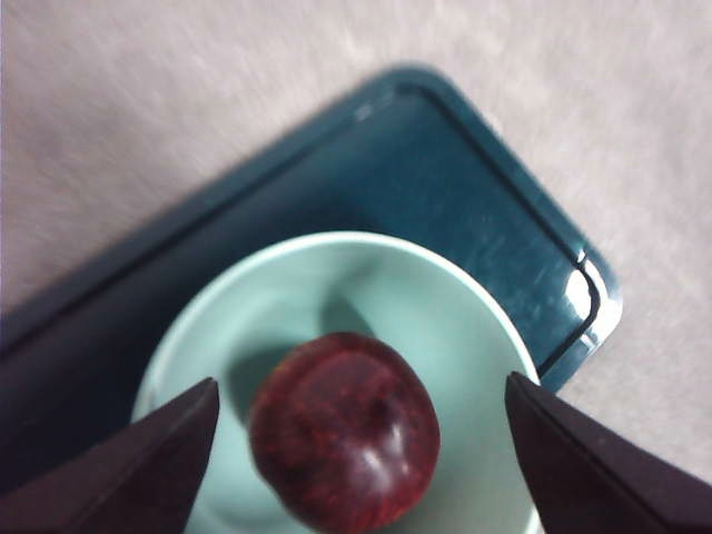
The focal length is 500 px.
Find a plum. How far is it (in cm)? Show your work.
Pixel: (343, 432)
Opposite edges: (287, 356), (405, 512)
Span in pixels = sqrt((405 - 287)**2 + (512 - 356)**2) = 196 px
Physical span ~ 6.0 cm
Distance from the camera = focal length * physical span / span in pixels = 500 * 6.0 / 196 = 15.3 cm
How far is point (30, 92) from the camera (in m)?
0.211
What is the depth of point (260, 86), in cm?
23.7
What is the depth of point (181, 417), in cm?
10.1
